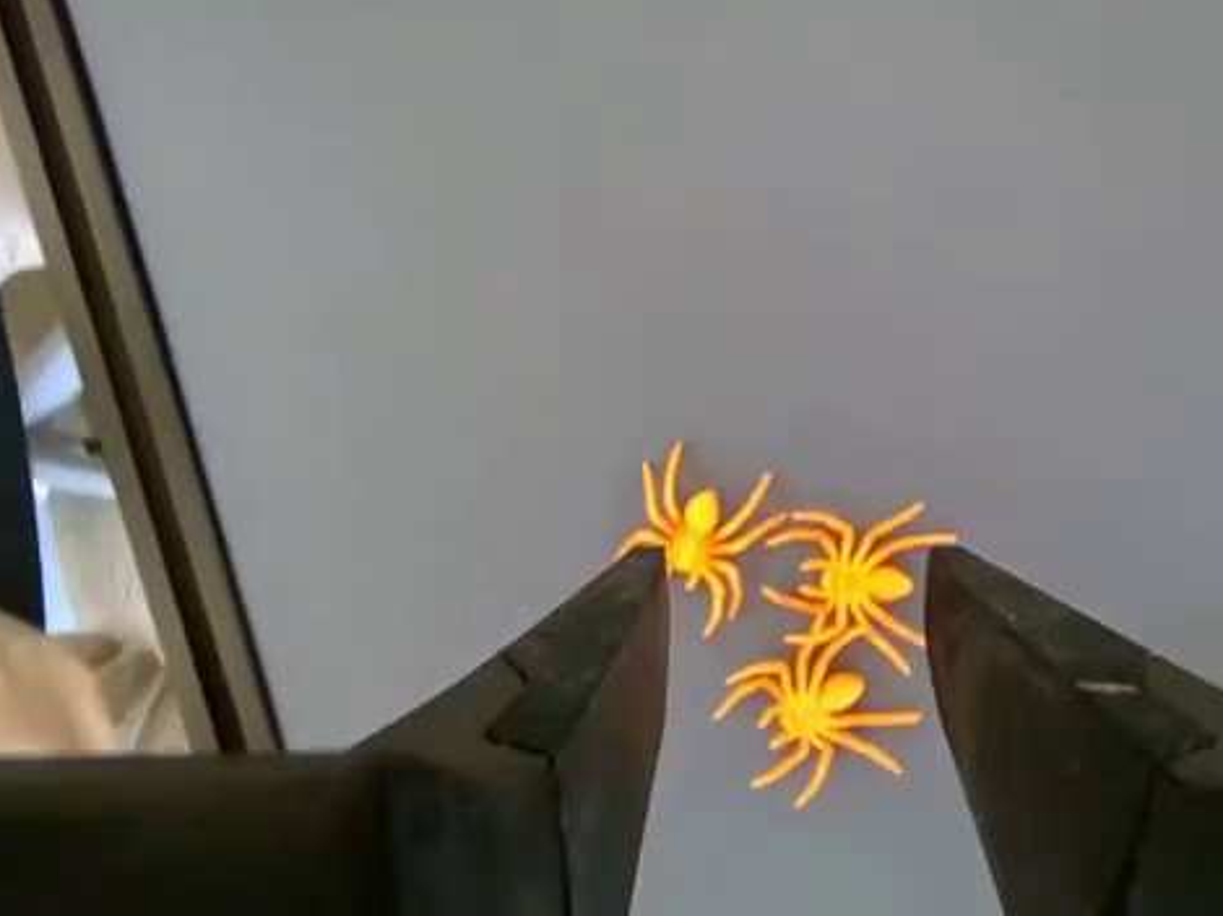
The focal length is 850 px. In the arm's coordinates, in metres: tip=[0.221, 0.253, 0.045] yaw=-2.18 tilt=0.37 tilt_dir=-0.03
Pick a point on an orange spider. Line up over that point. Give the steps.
Orange spider: pixel (701, 539)
Going straight down, the gripper lands at: (837, 531)
Offset right in the image ≈ -0.026 m
Offset up in the image ≈ -0.002 m
Image right, in the arm's axes = (cos(yaw), sin(yaw)) = (cos(-2.18), sin(-2.18)) = (-0.572, -0.820)
Image up, in the arm's axes = (-sin(yaw), cos(yaw)) = (0.820, -0.572)
Move = offset right × image right + offset up × image up = -0.026 × (-0.572, -0.820) + (-0.002) × (0.820, -0.572) = (0.013, 0.022) m
Target = tip + move = (0.221, 0.253) + (0.013, 0.022) = (0.234, 0.275) m
Distance to move = √(0.013² + 0.022²) = 0.026 m
Lined up before the move (within 0.02 m)? 0.026 ≥ 0.02, so no
